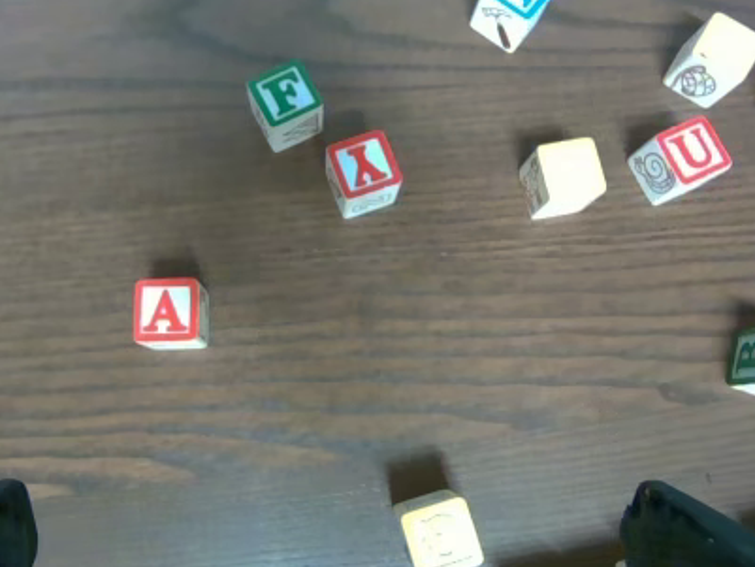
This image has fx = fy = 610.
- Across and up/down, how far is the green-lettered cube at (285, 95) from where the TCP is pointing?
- 2.0 centimeters to the left, then 2.9 centimeters up
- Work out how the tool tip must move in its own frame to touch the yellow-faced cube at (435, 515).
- 5.0 centimeters to the right, then 13.4 centimeters down, then 13.2 centimeters forward
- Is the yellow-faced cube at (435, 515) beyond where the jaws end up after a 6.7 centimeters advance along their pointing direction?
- Yep
